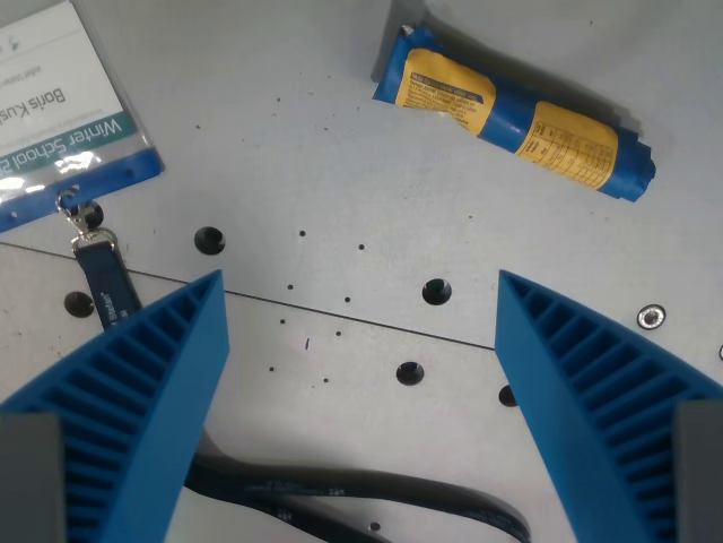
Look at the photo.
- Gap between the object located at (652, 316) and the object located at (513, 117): 9 cm
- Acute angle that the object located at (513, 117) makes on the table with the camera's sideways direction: 21 degrees
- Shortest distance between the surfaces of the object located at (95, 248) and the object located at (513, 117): 17 cm
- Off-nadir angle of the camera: 25 degrees
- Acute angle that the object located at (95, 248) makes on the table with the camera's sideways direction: 77 degrees
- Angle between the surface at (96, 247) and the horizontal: 8 degrees
